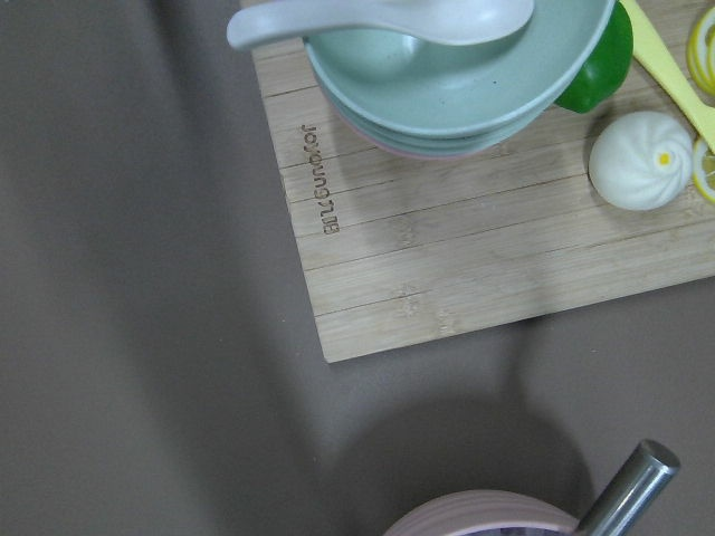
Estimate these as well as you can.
how far away is the point at (680,86) from the camera in this shot
Around 32.2 cm
Identify the one closer to the camera: the point at (638,422) or the point at (555,86).
The point at (555,86)
Would the point at (364,415) be more than 60 cm from the camera in this shot? Answer yes or no.
No
Tell me the distance from the camera to the point at (667,494).
Around 37.4 cm
Work out how far the point at (450,25) is from the camera's viewpoint.
Around 24.9 cm
How far away does the point at (530,345) sit from the point where this was shot?
Around 36.0 cm
What's the distance between the point at (667,494) and the point at (638,422)?
Around 6.0 cm
